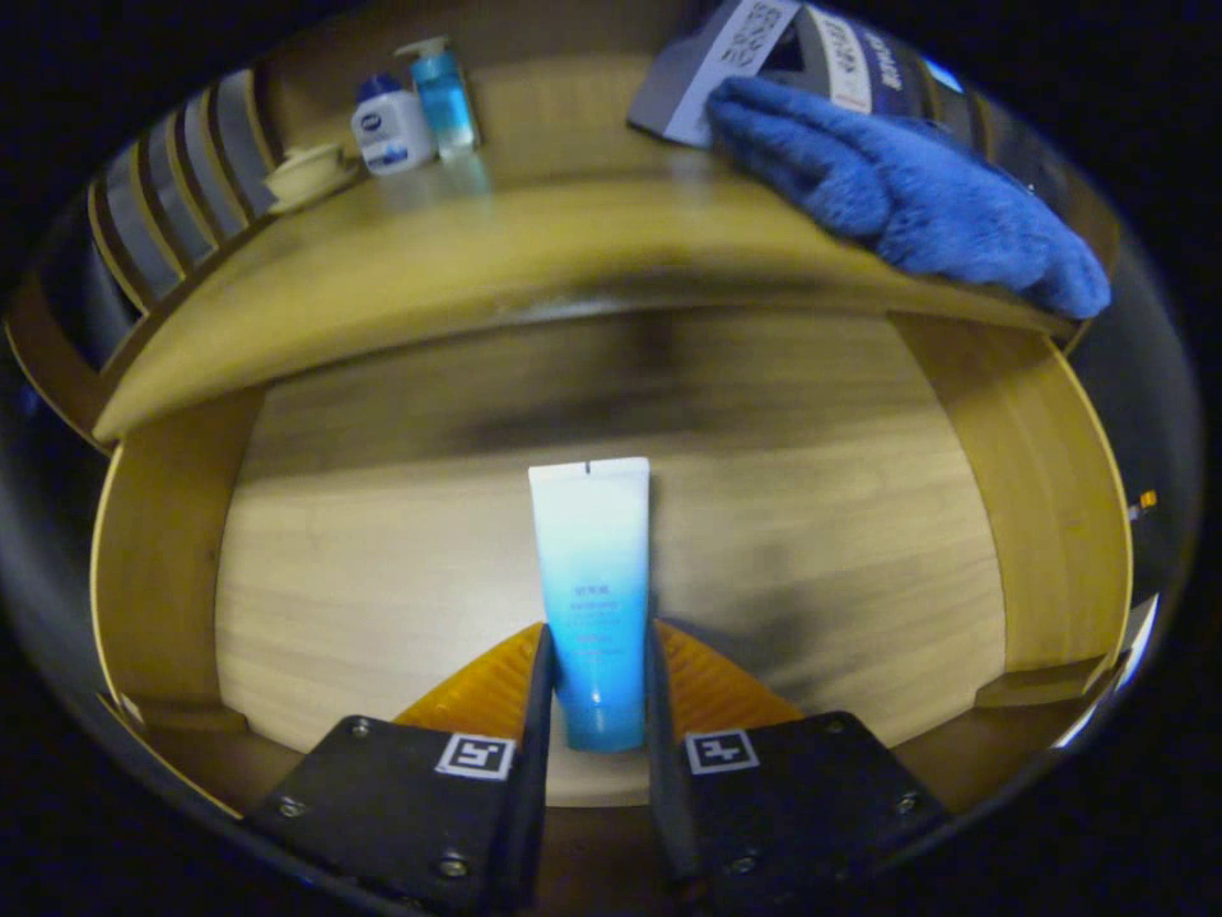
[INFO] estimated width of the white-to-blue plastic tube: 3 centimetres
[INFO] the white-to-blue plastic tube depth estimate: 13 centimetres
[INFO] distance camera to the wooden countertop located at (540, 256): 11 centimetres
